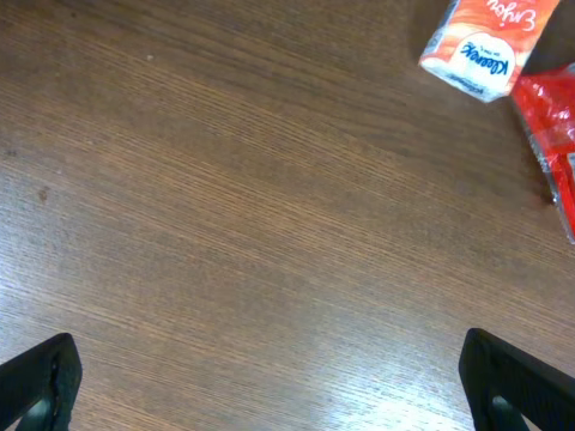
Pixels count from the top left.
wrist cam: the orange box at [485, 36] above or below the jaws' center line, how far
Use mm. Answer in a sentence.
The vertical component of the orange box at [485, 36]'s offset from the gripper axis, in the wrist image, is 68 mm up.

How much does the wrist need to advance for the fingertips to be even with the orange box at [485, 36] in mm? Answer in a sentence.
For the fingertips to be even with the orange box at [485, 36], the arm must advance 182 mm.

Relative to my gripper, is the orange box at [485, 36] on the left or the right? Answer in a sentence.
Relative to the gripper, the orange box at [485, 36] is on the right.

